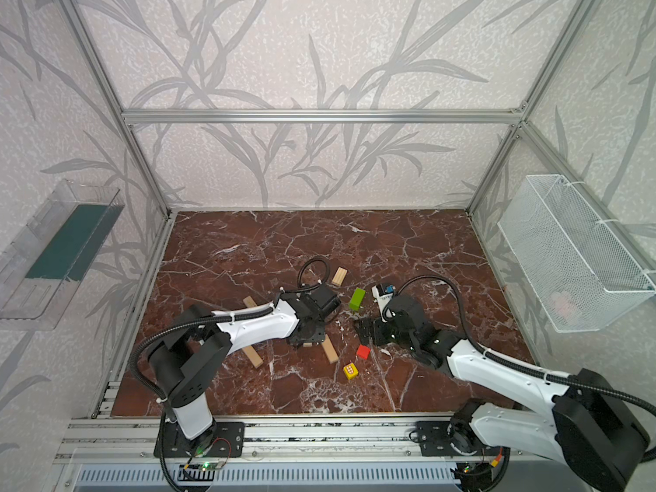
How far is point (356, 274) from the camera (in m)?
1.058
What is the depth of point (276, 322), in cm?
58.1
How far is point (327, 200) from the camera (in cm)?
125.7
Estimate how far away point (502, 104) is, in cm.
96.7
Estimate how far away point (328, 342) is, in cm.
89.9
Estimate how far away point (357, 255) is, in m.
1.108
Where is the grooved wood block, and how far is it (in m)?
(341, 273), 1.042 m
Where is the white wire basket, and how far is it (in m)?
(566, 278), 0.808 m
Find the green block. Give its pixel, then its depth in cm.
(357, 298), 97.7 cm
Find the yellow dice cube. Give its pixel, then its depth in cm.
(350, 371), 83.9 cm
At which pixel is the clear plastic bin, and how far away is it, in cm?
(26, 285), 64.8 cm
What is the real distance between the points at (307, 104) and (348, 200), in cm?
41.7
